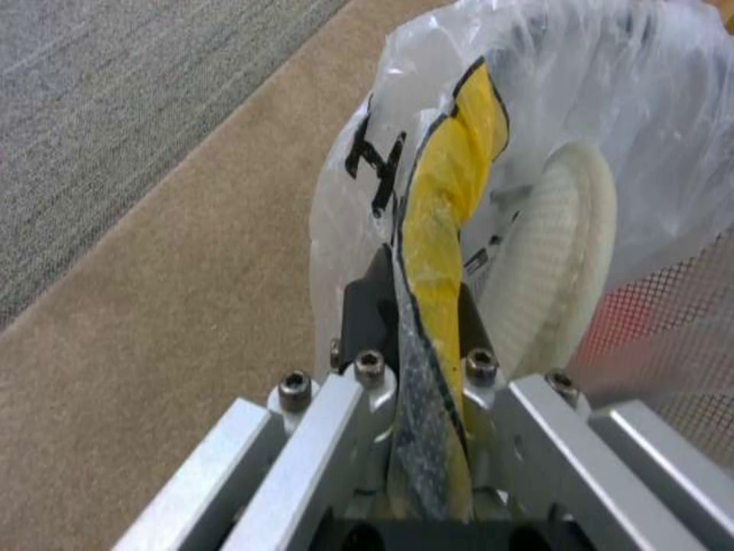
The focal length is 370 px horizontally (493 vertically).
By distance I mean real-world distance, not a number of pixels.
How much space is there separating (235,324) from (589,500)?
14.99 inches

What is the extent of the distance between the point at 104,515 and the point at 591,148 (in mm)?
406

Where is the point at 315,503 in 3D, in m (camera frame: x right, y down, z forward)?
(-0.009, 0.030, 0.066)

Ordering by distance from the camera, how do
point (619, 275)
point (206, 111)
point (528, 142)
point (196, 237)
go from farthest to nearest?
point (206, 111) → point (196, 237) → point (619, 275) → point (528, 142)

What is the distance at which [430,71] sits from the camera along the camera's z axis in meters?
0.119

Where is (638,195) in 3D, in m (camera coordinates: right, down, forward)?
(0.120, -0.027, 0.161)

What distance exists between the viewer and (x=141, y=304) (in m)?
0.391

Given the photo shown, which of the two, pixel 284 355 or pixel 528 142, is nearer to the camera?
pixel 528 142

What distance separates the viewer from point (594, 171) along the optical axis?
0.445 ft

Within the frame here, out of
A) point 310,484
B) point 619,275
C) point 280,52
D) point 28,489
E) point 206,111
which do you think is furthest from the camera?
point 280,52

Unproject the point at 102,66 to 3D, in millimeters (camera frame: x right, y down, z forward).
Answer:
(-379, -226, 521)

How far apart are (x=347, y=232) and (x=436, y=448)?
0.262 feet

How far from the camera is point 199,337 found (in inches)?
15.21

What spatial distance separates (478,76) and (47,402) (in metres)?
0.430

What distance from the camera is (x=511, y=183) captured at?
144mm

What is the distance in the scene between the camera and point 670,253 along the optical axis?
0.182 meters

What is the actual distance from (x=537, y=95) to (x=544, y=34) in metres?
0.014

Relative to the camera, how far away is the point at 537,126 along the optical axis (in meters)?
0.131

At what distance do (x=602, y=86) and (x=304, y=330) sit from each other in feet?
1.075

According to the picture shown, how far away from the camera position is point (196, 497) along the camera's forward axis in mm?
65

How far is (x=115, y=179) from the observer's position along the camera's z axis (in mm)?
452

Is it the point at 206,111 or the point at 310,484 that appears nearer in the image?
the point at 310,484

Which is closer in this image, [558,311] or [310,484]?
[310,484]
